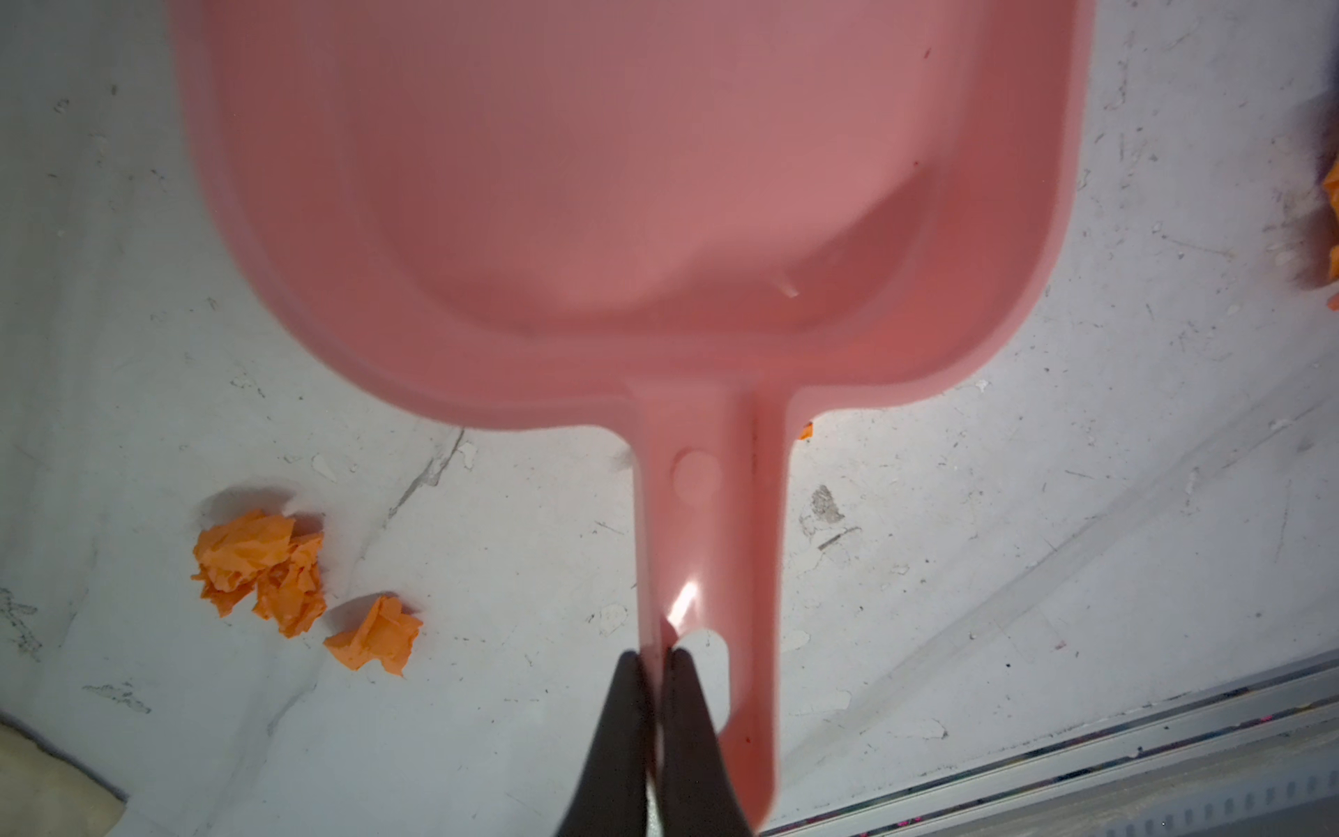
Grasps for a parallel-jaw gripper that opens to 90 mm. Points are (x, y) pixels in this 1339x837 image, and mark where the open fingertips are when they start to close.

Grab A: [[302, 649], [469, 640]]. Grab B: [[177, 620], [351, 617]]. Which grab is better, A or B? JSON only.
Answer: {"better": "A", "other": "finger_hits_object"}

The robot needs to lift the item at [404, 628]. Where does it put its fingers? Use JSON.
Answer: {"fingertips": [[315, 649], [455, 630]]}

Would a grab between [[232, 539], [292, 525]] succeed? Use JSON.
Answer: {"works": false, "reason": "too_narrow"}

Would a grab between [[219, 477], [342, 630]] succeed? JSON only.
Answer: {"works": true}

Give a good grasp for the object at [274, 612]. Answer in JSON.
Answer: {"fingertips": [[226, 474], [326, 633]]}

